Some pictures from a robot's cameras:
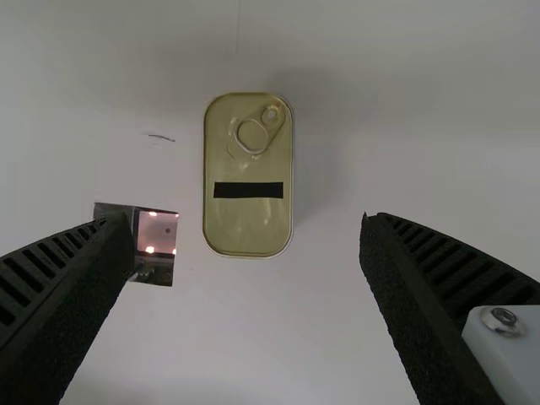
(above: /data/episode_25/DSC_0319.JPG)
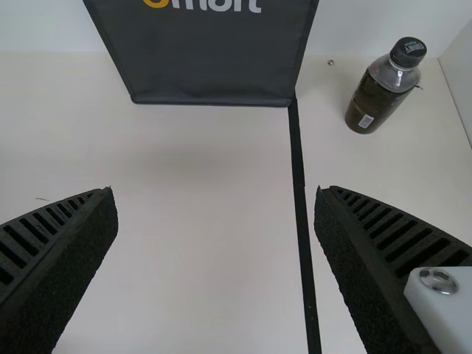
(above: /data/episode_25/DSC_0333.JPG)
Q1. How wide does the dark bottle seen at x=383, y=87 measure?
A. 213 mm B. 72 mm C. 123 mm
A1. B.

